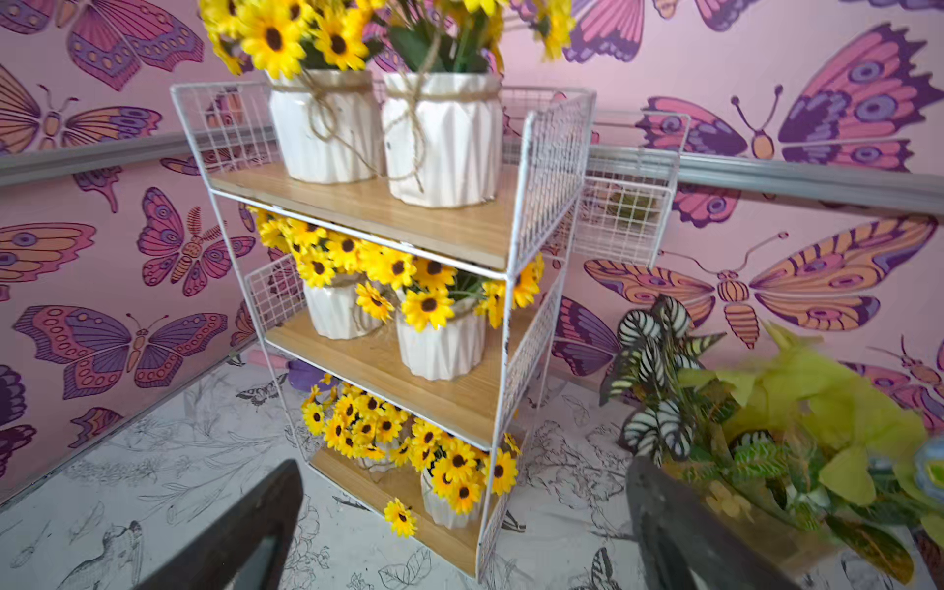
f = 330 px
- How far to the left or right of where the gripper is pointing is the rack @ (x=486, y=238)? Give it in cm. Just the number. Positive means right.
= 1.2
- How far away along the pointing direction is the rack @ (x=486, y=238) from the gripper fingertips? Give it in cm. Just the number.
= 13.0
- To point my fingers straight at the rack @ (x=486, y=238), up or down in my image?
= up
